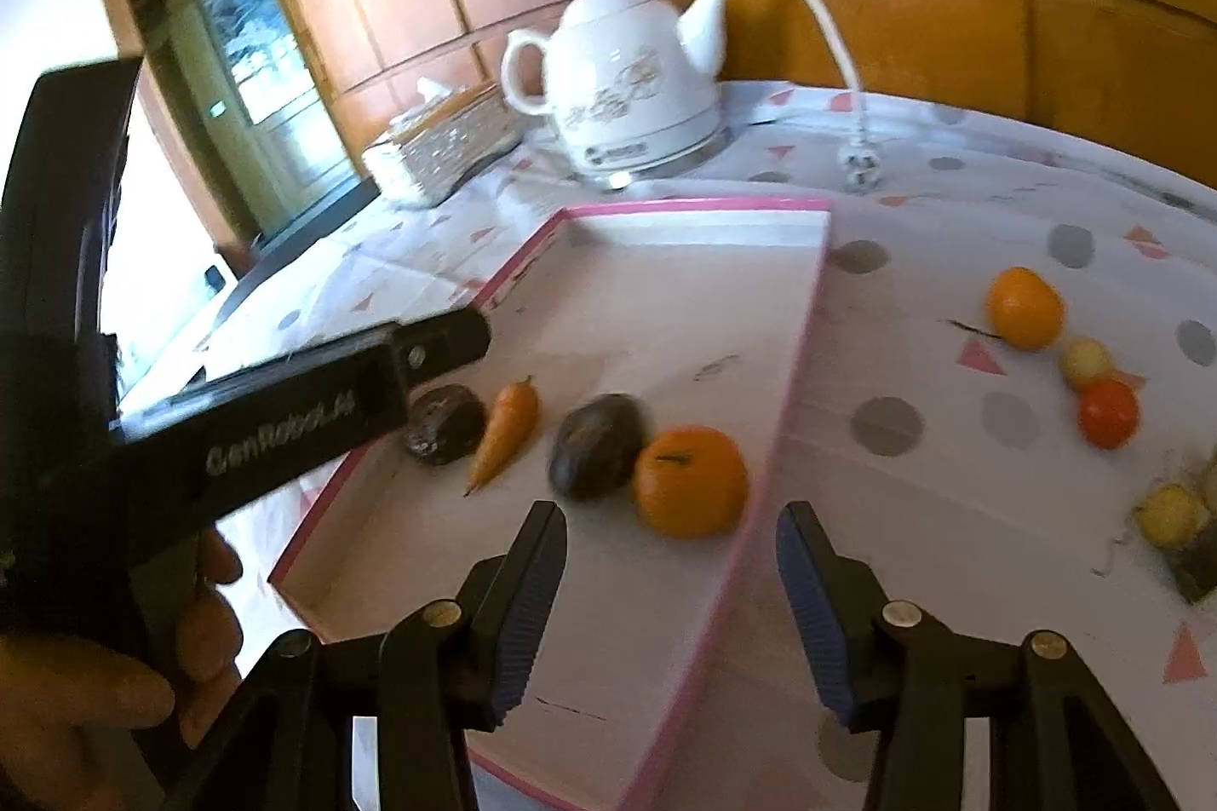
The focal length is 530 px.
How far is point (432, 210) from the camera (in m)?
0.538
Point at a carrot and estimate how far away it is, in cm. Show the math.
Location: (508, 430)
Endpoints: (494, 478), (528, 379)
Apparent size = sqrt((528 - 494)^2 + (478 - 379)^2) = 105 px
Real size: about 4.9 cm
Distance from the camera = focal length * real size / apparent size = 530 * 4.9 / 105 = 24.7 cm
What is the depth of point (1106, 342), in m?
0.199
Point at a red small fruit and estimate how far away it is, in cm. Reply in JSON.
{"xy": [1108, 413], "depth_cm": 15.7}
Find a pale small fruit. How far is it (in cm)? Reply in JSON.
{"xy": [1087, 362], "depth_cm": 17.7}
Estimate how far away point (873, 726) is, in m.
0.061
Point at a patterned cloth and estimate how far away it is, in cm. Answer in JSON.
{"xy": [938, 255], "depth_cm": 26.2}
